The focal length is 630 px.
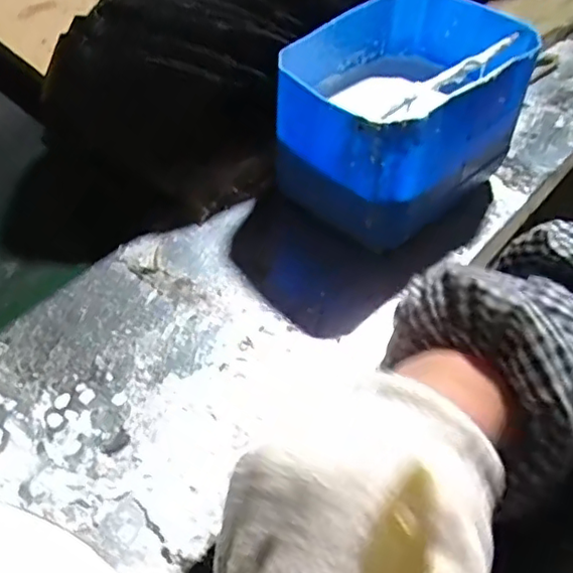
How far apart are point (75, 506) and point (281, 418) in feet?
0.446

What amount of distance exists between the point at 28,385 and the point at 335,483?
0.989 feet

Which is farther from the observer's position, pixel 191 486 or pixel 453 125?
pixel 453 125

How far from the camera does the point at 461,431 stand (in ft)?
0.736

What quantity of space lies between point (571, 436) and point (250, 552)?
12.6cm

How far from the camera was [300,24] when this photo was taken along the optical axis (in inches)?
20.20

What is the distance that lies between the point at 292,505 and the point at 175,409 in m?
0.236

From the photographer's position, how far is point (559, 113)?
66.2cm

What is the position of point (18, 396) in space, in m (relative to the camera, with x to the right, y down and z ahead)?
(-0.181, 0.074, 0.415)

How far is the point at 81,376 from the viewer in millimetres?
428

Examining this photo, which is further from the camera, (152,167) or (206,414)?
(152,167)

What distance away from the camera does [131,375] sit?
0.431 meters

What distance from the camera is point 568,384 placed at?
0.805 feet

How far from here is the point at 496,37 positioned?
20.64 inches

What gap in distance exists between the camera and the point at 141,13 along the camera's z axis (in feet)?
1.556

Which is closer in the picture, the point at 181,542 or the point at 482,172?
the point at 181,542

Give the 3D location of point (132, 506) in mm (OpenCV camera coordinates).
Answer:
(-91, 129, 372)

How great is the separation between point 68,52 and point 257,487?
0.411 m

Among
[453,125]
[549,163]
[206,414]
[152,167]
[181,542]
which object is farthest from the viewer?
[549,163]

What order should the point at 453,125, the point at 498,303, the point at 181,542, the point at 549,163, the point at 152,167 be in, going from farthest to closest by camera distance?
the point at 549,163
the point at 152,167
the point at 453,125
the point at 181,542
the point at 498,303

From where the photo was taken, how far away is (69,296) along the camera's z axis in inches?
18.70

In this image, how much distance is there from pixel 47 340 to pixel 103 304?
49mm

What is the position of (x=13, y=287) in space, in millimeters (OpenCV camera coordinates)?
(-228, 1, 508)
